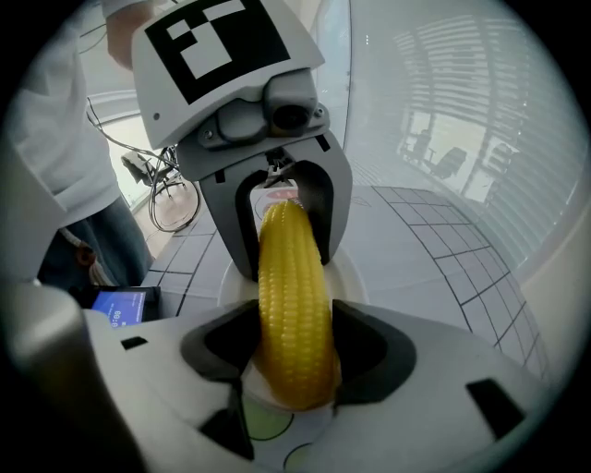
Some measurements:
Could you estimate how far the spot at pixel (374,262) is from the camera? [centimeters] Approximately 13.9 centimetres
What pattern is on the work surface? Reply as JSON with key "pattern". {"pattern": "grid of dark lines on white"}
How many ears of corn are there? There is one ear of corn.
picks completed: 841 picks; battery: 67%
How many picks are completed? 841 picks
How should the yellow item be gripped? Firmly but gently, around its middle.
